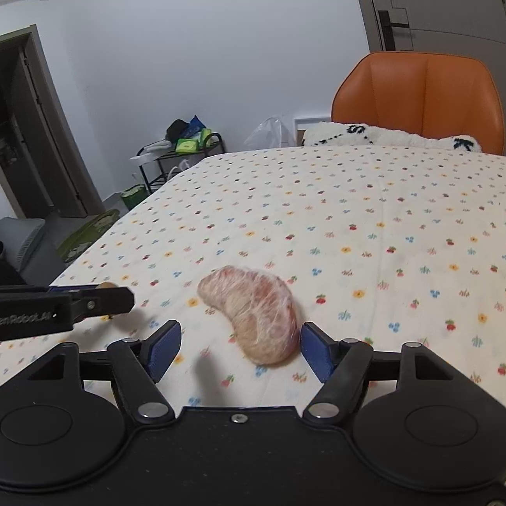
Prompt: Planning a pinch grasp: is the peeled pink pomelo segment @ 257,303 narrower than the 6.6cm finger gap? Write 1 for yes and 0 for no.
Response: 1

Prompt: Say the depth of the peeled pink pomelo segment @ 257,303. In centimetres, please. Tell me briefly.
Response: Looks like 16.7cm.

